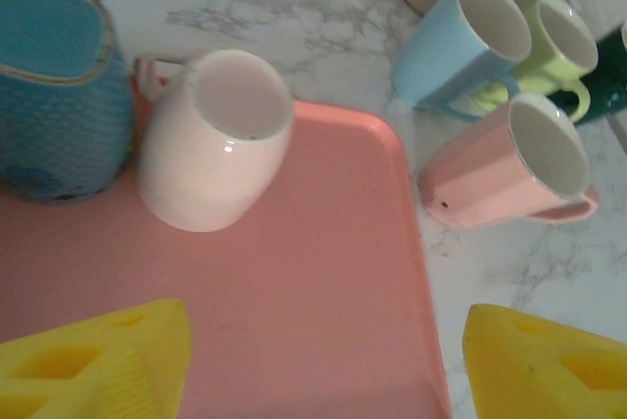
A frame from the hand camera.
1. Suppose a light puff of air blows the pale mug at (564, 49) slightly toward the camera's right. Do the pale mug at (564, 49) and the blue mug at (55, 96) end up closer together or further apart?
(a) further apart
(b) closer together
a
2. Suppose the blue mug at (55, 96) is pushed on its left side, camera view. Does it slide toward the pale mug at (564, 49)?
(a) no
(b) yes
b
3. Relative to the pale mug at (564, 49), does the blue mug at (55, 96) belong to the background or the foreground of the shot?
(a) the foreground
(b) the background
a
